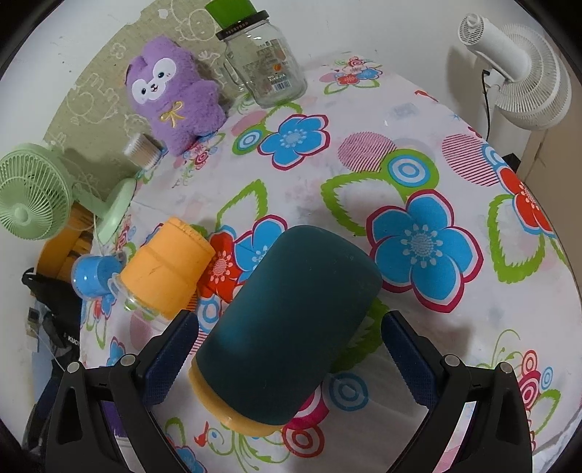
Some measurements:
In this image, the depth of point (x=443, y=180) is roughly 5.4 inches.
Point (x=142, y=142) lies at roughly 13.5 inches from the camera.
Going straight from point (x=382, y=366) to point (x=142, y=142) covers 20.0 inches.
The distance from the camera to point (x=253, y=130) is 10.4 inches.
